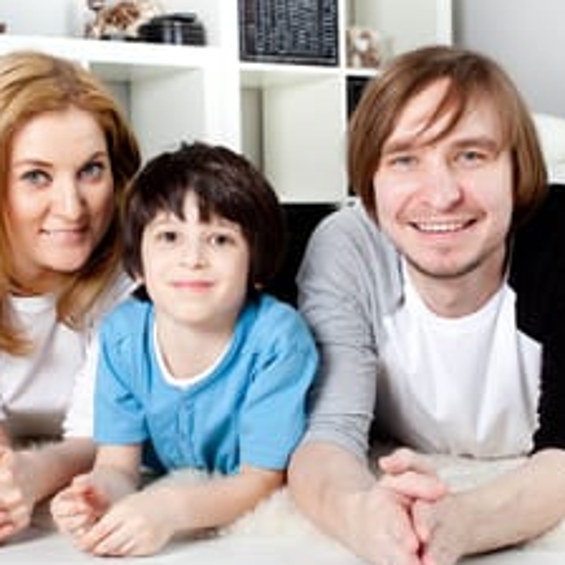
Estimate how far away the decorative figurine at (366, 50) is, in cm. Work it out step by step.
Opposite edges: (364, 27), (364, 69)
Physical size ~ 13.5 cm
Size in the image = 69 - 27 = 42 px
Focal length ~ 1240 px
Distance = focal length * physical size / size in the image = 1240 * 13.5 / 42 = 398.6 cm
